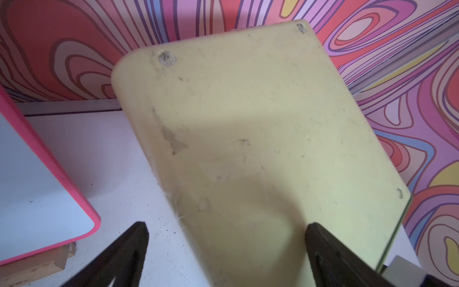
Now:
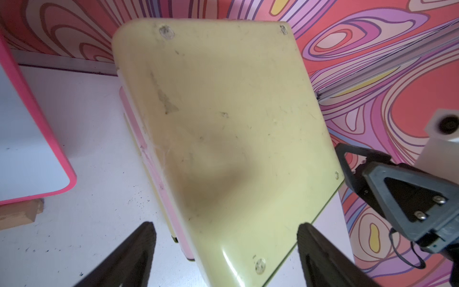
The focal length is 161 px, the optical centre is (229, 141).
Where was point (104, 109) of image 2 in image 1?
[126, 143]
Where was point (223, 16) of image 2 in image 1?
[231, 30]
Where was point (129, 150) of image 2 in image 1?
[152, 180]
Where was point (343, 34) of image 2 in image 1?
[369, 20]
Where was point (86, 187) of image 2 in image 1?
[114, 224]
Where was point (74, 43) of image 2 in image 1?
[97, 86]
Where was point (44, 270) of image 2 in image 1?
out of view
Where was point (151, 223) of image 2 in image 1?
on the gripper
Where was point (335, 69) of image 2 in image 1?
[363, 60]
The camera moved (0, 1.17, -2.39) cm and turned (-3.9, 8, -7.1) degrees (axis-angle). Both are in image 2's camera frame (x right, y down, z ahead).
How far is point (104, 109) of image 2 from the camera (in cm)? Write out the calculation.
In image 1: (126, 143)
Lens distortion: small
Corrected for the turn = (126, 143) rotated by (3.9, -8, 7.1) degrees = (92, 116)
Parallax in x = 92 − 104 = -12 px
Pixels from centre = 92 − 229 = -137 px
Depth = (focal length × move right − pixels from centre × move ahead) / parallax = (161 × 0 − (-137) × (-2.39)) / (-12) = (0 − 327.43) / (-12) = -327.43 / (-12) = 27.3 cm
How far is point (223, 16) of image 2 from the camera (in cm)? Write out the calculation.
In image 1: (231, 30)
Lens distortion: small, but non-square pixels can throw off triangulation
Depth ≈ 27.1 cm
